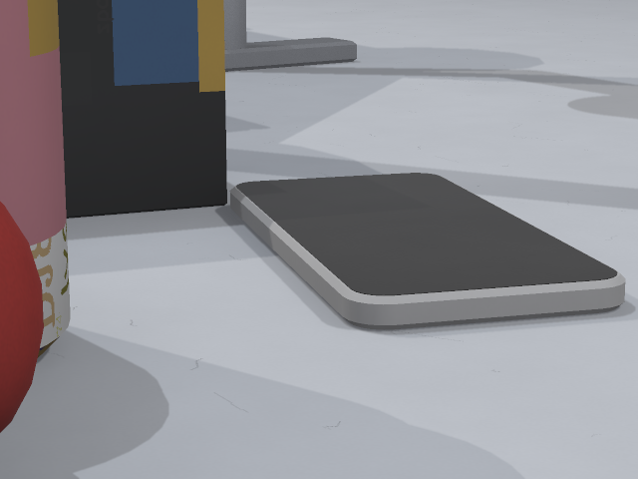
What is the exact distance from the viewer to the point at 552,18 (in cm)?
116.0

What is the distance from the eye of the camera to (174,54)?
47.7cm

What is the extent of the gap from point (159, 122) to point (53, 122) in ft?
0.515

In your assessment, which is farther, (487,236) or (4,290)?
(487,236)

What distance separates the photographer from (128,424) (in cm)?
29.5

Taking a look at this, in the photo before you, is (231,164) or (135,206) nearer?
(135,206)

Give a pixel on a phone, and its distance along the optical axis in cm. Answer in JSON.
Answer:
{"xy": [421, 251], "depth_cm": 39.7}

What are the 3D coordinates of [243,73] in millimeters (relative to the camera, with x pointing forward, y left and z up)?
(834, 41, 90)

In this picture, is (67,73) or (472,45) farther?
(472,45)

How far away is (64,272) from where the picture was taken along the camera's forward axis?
0.334 meters

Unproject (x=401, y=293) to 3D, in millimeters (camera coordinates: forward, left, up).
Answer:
(356, -19, -13)

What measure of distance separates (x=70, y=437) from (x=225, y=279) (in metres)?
0.119

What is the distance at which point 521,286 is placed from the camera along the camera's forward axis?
0.363 m

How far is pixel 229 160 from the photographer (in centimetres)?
57.5

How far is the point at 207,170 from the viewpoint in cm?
48.9

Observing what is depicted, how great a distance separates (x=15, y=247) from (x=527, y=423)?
0.104 m

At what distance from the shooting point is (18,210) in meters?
0.312

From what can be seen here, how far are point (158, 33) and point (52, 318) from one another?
16.7 centimetres
